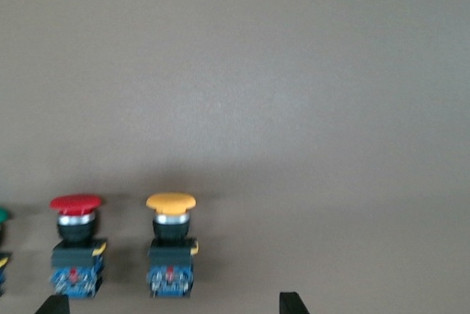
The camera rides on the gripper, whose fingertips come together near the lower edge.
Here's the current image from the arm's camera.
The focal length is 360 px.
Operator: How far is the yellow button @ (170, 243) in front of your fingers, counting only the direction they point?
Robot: Looks like 121 mm.
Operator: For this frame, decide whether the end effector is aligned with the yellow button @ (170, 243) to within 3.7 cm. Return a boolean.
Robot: true
